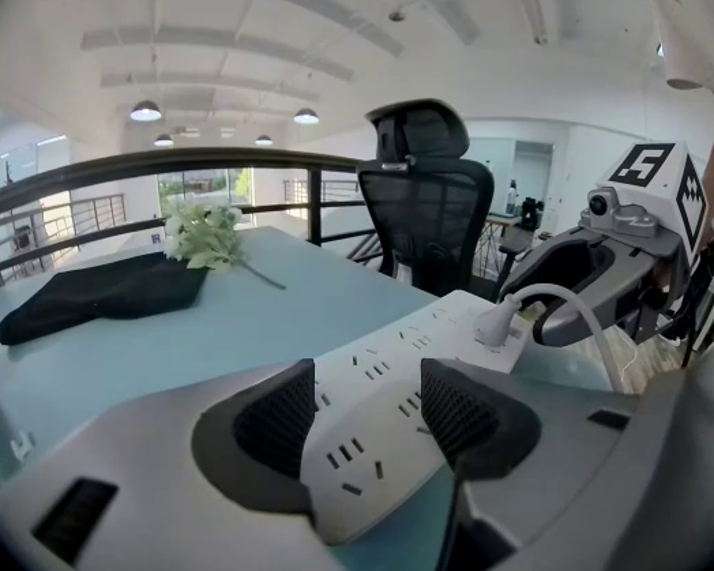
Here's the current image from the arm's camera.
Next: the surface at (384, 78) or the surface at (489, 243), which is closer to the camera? the surface at (489, 243)
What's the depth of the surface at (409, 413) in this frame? 0.3 feet
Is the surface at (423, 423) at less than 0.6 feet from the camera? yes
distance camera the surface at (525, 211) 13.5 feet
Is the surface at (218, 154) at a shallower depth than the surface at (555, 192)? yes
